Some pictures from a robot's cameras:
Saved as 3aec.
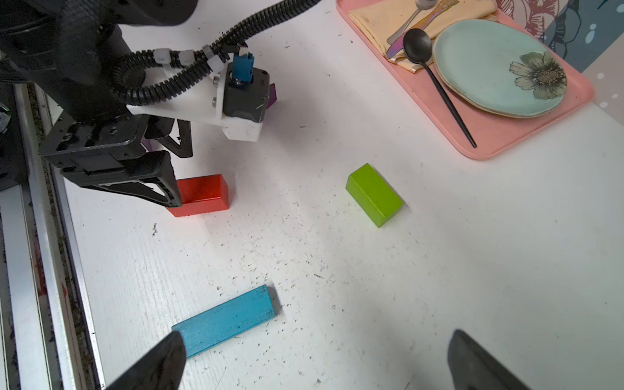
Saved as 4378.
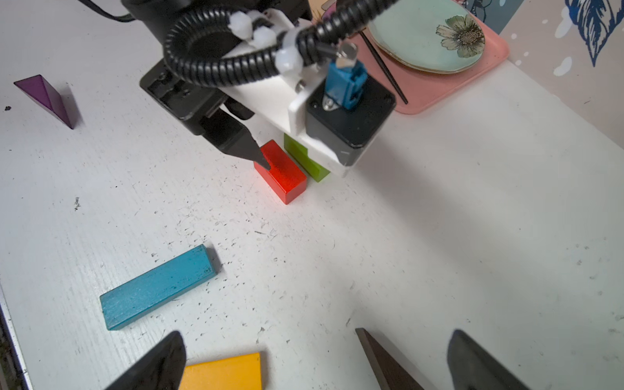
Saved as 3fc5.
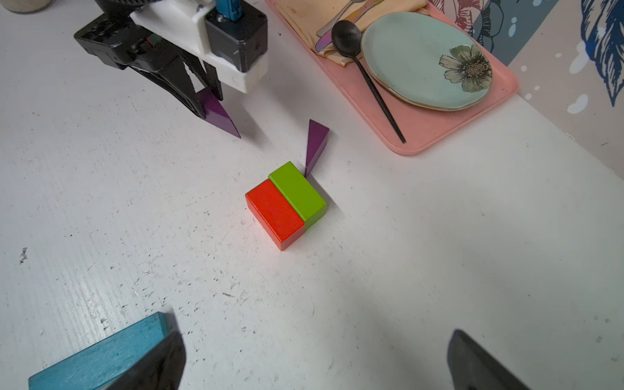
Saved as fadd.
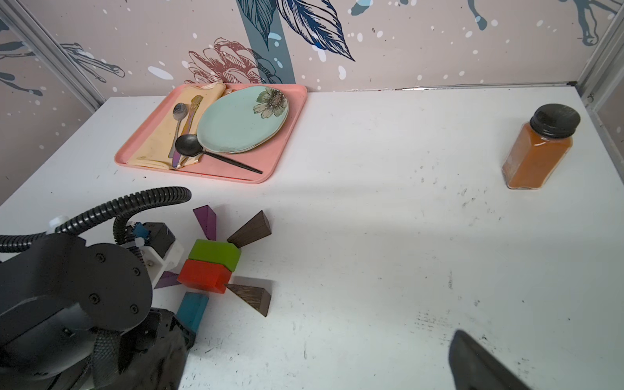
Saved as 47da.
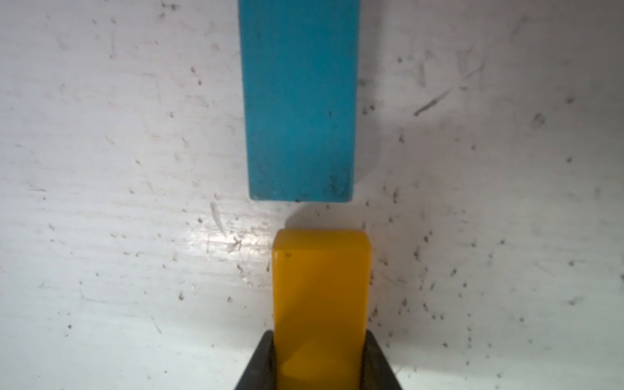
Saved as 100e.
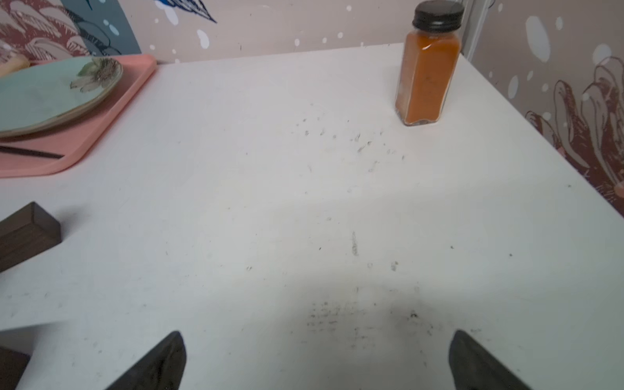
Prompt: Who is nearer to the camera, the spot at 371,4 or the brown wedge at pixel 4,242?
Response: the brown wedge at pixel 4,242

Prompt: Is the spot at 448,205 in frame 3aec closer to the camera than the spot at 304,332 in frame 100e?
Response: no

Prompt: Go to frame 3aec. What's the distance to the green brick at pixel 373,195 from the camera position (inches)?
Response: 11.3 in

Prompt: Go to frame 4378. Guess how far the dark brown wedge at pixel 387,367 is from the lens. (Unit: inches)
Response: 8.5 in

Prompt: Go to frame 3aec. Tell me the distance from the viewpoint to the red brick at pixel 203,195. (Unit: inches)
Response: 11.2 in

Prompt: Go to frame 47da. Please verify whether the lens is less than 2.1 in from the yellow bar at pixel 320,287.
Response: no

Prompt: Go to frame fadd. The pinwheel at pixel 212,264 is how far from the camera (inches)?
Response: 14.3 in

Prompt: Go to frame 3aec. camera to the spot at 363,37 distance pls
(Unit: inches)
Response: 17.4 in

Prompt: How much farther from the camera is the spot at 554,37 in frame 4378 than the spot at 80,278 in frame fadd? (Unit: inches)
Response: 9.9 in

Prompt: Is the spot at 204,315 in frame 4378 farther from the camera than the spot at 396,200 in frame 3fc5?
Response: no

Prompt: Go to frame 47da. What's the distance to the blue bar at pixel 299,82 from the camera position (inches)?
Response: 2.6 in

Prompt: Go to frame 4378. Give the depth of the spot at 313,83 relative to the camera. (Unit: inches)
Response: 4.4 in

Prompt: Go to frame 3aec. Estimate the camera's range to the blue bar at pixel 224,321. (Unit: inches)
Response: 9.7 in

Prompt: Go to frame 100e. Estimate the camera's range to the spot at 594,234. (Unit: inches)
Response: 7.9 in

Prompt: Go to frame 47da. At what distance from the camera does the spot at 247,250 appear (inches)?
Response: 3.8 in

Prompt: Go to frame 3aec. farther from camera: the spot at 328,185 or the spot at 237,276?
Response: the spot at 328,185

